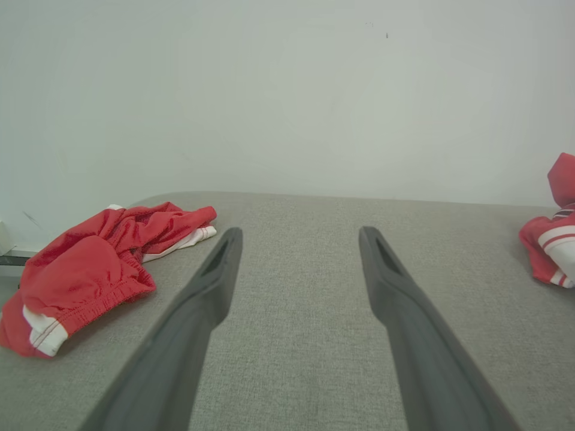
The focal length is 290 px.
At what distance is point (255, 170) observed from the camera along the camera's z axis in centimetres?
64.8

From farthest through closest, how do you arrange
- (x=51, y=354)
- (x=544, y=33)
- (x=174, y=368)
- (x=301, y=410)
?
(x=544, y=33) → (x=51, y=354) → (x=301, y=410) → (x=174, y=368)

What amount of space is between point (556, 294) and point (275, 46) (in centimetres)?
55.5

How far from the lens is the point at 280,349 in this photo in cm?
23.5

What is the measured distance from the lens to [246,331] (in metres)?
0.251

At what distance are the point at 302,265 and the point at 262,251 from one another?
0.178 feet

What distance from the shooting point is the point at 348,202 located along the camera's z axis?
0.468 meters

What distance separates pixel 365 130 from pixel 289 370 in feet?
1.626

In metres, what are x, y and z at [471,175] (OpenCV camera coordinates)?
(0.393, -0.087, 0.607)

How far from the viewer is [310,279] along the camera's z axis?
11.84 inches

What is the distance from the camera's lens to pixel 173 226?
35.7 cm

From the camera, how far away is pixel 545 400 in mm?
193

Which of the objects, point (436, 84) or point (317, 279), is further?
point (436, 84)

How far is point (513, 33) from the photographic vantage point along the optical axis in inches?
19.32

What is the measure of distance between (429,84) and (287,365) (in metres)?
0.552

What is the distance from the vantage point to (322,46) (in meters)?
0.533

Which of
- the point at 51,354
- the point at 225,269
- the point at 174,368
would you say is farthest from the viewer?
the point at 51,354

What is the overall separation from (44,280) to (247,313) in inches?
7.51

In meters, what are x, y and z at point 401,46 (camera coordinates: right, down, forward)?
(0.203, -0.303, 0.519)

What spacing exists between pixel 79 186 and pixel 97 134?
5.98 inches

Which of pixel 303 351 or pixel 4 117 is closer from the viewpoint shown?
pixel 303 351

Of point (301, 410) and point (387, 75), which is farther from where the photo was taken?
point (387, 75)

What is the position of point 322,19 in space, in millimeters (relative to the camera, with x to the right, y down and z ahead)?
(61, -344, 515)
